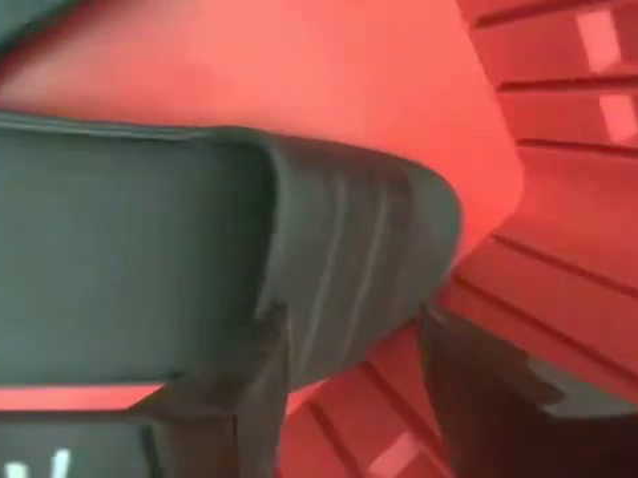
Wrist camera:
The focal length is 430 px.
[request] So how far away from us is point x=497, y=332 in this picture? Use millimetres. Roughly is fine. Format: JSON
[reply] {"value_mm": 188}
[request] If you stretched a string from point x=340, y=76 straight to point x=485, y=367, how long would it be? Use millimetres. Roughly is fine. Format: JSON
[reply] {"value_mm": 131}
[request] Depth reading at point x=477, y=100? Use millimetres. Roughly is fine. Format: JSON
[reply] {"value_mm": 198}
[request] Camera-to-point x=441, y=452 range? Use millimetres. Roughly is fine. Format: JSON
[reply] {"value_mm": 165}
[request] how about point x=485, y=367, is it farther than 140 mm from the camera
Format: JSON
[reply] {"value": false}
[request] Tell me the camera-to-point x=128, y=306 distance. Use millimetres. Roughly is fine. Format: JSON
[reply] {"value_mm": 147}
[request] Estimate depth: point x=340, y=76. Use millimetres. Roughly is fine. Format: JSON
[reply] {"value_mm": 170}
